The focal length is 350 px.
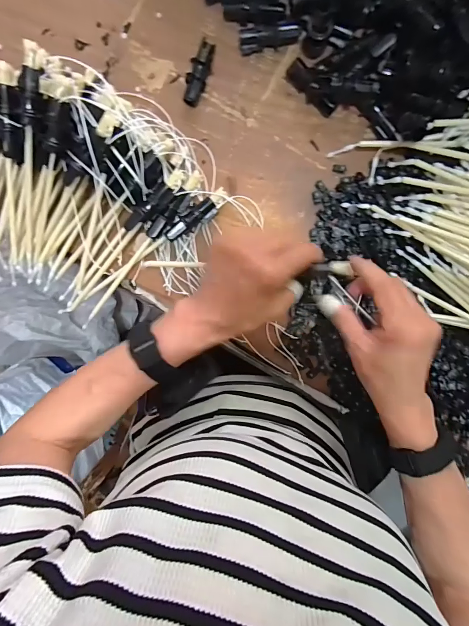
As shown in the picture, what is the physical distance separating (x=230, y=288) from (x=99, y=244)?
19.8 cm

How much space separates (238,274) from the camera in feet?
0.942

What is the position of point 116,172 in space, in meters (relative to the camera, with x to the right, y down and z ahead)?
(-0.125, -0.149, 0.372)

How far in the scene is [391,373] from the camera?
0.941 ft

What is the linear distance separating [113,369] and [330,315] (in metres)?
0.199

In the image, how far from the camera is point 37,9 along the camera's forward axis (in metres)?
0.413

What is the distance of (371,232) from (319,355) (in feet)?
0.505

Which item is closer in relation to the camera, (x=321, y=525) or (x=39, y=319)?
(x=321, y=525)

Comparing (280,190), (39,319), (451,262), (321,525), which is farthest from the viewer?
(39,319)

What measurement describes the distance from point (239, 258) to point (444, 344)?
26.7 centimetres

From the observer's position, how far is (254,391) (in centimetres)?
41.3

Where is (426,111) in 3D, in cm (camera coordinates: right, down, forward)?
(19.2, -20.0, 35.2)

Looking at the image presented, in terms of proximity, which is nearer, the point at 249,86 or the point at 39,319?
the point at 249,86

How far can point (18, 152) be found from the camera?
14.37 inches

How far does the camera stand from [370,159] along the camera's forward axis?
0.398 m

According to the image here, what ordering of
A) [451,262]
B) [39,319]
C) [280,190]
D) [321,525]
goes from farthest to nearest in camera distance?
[39,319] → [280,190] → [451,262] → [321,525]

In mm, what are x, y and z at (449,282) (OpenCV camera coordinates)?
(232, -33, 380)

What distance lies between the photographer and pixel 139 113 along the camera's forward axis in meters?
0.385

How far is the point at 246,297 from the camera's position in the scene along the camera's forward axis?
0.291 metres

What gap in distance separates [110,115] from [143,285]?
0.585 ft

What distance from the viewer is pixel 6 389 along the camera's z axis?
560mm

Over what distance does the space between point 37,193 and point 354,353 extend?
36.7 cm

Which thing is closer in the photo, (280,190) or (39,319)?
(280,190)
